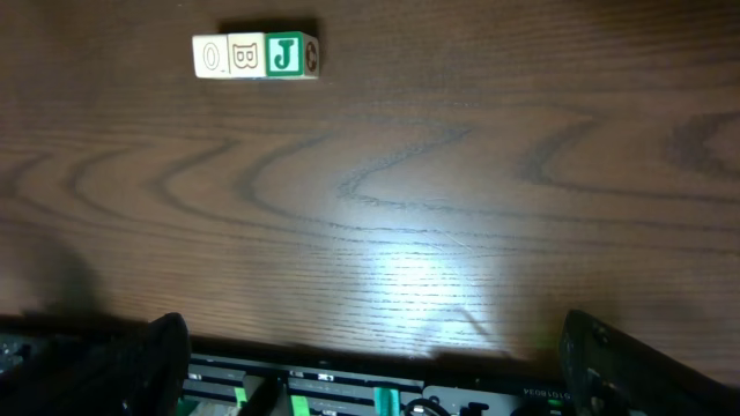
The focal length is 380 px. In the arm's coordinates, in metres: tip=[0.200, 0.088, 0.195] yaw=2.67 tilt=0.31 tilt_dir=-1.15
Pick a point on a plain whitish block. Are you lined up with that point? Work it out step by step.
Plain whitish block: pixel (209, 44)
Going straight down, the gripper lands at: (433, 190)
Offset right in the picture ≈ -0.167 m
Offset up in the picture ≈ 0.107 m
Picture right, in the arm's axes = (cos(yaw), sin(yaw)) = (cos(2.67), sin(2.67)) = (-0.891, 0.454)
Picture up, in the arm's axes = (-sin(yaw), cos(yaw)) = (-0.454, -0.891)
Move = offset right * picture right + offset up * picture up = -0.167 * (-0.891, 0.454) + 0.107 * (-0.454, -0.891) = (0.100, -0.171) m
Target = tip + move = (0.200, 0.088) + (0.100, -0.171) = (0.300, -0.083) m
Distance to move = sqrt(0.100^2 + (-0.171)^2) = 0.198 m
Lined up (within 0.02 m)? 0.198 >= 0.02, so no
